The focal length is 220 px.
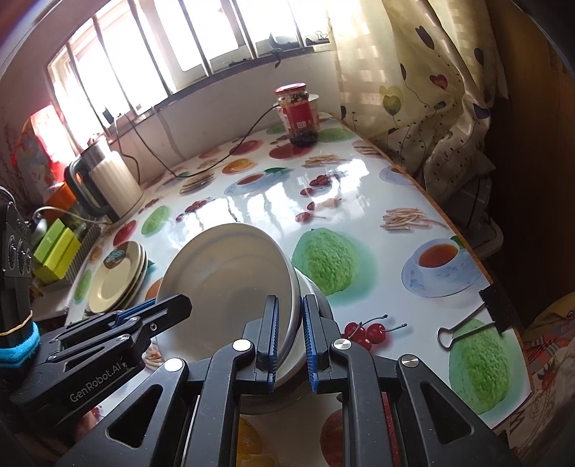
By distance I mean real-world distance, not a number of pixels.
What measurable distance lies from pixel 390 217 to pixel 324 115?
486 millimetres

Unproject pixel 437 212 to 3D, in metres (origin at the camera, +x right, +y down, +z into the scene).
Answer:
(0.193, -0.041, 0.234)

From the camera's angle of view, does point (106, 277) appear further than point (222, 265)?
Yes

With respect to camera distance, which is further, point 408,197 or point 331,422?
point 408,197

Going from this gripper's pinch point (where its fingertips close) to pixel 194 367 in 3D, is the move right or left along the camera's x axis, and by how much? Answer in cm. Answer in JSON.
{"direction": "left", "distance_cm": 3.5}

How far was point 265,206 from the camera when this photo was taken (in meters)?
0.334

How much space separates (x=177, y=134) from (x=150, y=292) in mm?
539

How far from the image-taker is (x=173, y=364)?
63 mm

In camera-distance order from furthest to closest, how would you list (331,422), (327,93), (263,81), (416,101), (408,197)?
(327,93), (263,81), (416,101), (408,197), (331,422)

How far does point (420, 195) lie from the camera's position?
25.9cm

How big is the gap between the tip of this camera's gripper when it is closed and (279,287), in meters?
0.018

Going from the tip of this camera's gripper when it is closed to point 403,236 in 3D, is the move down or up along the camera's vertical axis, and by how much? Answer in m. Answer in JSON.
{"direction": "up", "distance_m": 0.045}

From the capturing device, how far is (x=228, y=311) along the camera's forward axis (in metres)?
0.160

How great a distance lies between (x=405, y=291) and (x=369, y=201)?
138mm

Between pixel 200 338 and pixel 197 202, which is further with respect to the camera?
pixel 197 202

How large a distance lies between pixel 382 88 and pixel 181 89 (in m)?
0.557

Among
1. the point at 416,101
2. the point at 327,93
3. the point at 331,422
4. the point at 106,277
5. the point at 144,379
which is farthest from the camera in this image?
the point at 327,93

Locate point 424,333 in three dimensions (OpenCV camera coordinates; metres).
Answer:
(0.120, 0.078, 0.154)

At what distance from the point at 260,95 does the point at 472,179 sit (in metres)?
0.679

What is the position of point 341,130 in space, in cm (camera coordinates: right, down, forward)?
(13.0, -27.0, 46.4)

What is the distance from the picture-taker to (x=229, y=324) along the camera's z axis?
157 mm

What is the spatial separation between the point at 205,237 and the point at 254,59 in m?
0.608

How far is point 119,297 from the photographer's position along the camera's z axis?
0.245 m

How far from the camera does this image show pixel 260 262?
15.2cm

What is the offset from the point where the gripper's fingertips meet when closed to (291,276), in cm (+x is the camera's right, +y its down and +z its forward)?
(0.1, -2.0, -1.5)

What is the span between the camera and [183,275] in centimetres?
15.9

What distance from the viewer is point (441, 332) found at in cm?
14.8
